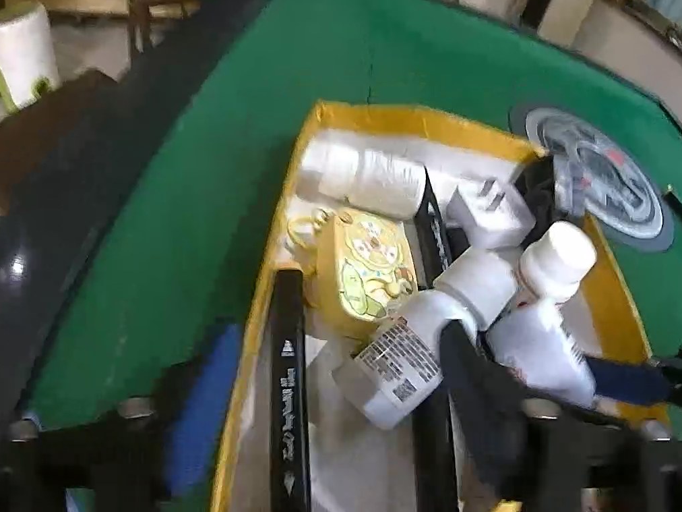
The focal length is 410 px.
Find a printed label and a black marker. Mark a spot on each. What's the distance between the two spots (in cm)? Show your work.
Printed label: at (397, 359), depth ≈ 14.5 cm
Black marker: at (289, 444), depth ≈ 13.7 cm
Gap across the image ≈ 5.2 cm
Depth gap = 14.5 − 13.7 = 0.8 cm
Straight-line distance = √(gap across the image² + depth gap²) = √(5.2² + 0.8²) = 5.3 cm
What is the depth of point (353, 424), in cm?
15.9
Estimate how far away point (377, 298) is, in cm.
18.5
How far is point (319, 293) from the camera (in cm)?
19.0
